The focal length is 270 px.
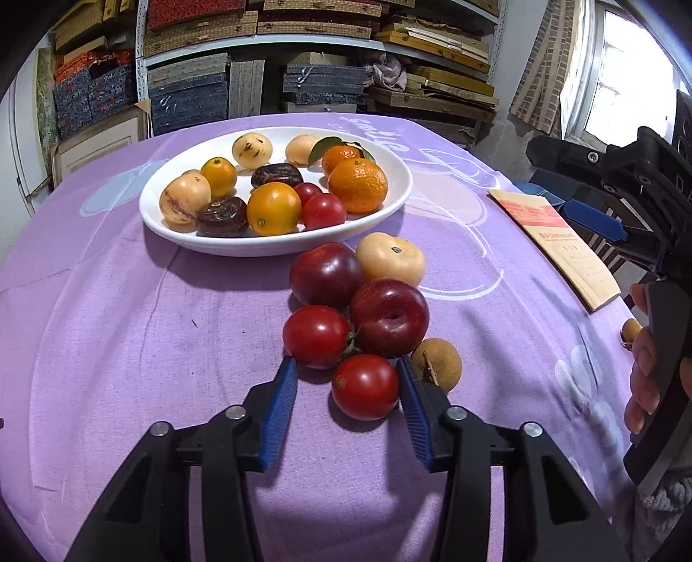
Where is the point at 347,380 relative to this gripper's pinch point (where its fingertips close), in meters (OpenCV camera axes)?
(0.000, -0.001, -0.029)

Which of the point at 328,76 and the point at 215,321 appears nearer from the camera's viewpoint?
the point at 215,321

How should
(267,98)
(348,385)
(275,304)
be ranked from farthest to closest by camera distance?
(267,98) → (275,304) → (348,385)

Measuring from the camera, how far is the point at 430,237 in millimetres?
222

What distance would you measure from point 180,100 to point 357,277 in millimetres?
1352

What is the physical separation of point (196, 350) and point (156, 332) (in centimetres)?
3.3

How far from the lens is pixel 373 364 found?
0.104m

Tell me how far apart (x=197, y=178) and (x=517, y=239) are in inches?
12.55

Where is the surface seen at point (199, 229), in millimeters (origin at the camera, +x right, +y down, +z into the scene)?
(-104, -46, 163)

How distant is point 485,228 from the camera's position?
25.2 centimetres

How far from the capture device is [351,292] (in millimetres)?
139

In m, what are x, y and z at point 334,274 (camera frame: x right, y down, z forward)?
(-0.007, -0.010, 0.135)

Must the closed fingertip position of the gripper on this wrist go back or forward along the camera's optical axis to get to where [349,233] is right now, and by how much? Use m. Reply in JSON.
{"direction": "forward", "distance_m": 0.030}

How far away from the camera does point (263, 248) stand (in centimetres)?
14.3

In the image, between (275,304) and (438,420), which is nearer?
(438,420)

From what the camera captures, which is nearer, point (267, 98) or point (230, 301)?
point (230, 301)

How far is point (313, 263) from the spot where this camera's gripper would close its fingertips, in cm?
5.4

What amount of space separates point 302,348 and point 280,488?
66 millimetres

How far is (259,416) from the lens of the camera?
0.075m

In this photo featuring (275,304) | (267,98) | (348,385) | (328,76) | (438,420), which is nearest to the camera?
(438,420)

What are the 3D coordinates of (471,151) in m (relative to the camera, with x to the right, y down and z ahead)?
(0.822, -0.956, 1.449)

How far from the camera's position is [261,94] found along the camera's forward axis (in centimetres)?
94.6

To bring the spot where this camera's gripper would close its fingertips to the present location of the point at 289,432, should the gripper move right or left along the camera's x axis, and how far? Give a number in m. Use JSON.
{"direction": "left", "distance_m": 0.027}

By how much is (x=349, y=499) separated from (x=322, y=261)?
0.382 feet

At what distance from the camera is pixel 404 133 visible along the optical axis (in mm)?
477

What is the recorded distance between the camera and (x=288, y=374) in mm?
100

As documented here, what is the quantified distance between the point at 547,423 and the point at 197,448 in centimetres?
18.3
